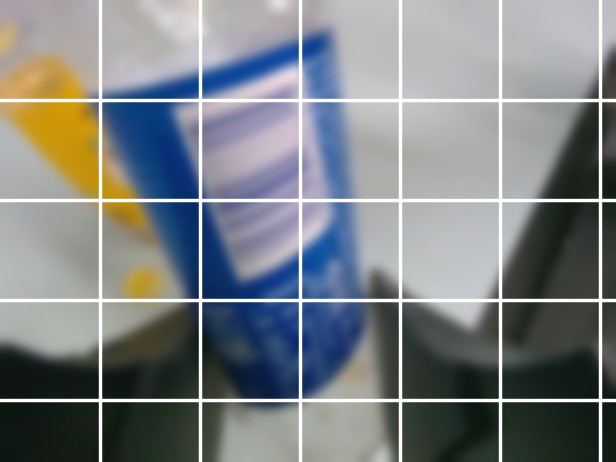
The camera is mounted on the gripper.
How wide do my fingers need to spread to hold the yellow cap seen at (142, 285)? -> 3.4 cm
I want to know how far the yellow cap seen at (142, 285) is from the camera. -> 34.5 cm
